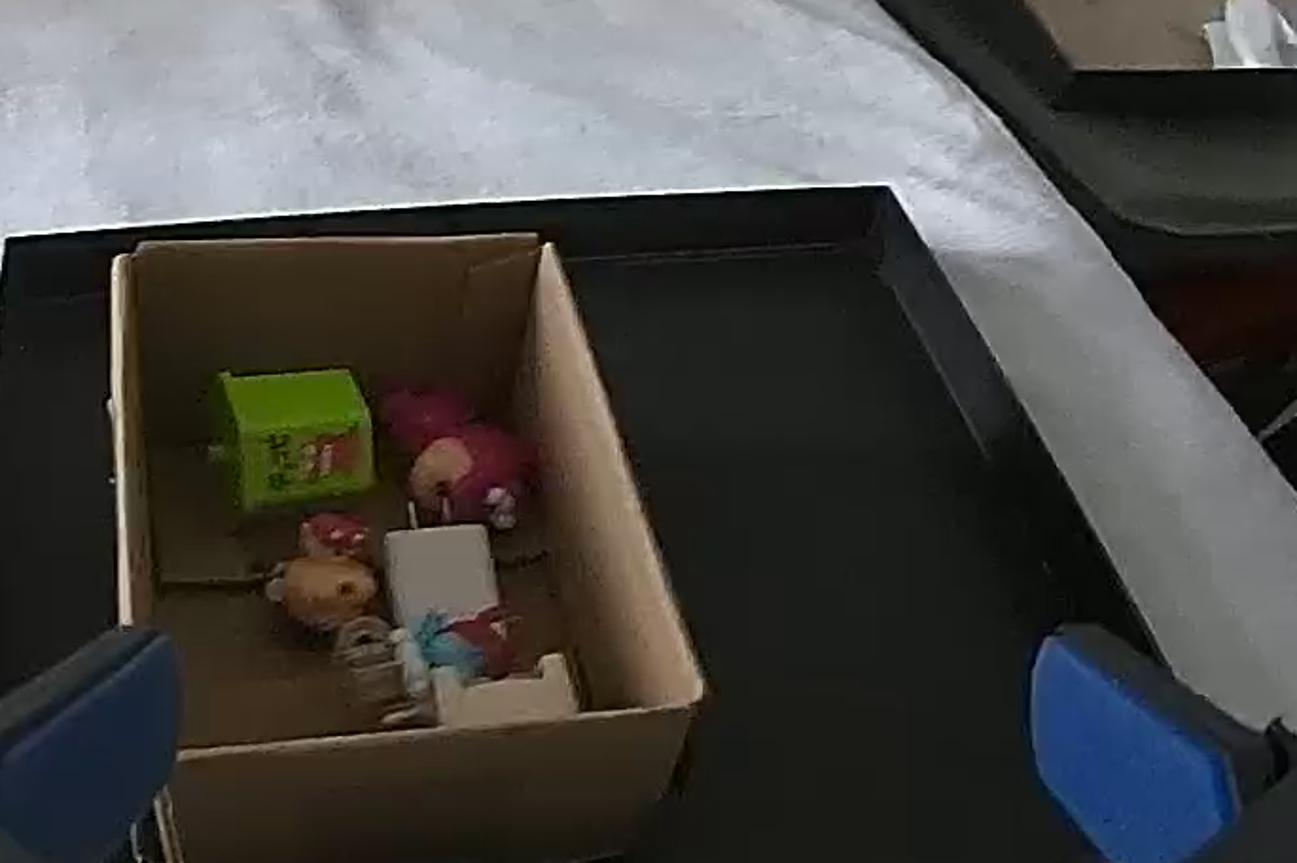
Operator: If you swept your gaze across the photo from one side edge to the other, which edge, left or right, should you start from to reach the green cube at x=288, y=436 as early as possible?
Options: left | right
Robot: left
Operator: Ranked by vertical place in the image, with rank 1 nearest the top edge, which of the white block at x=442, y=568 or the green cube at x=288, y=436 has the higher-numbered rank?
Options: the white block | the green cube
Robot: the white block
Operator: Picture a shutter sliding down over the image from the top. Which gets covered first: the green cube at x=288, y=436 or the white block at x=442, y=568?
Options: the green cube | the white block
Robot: the green cube
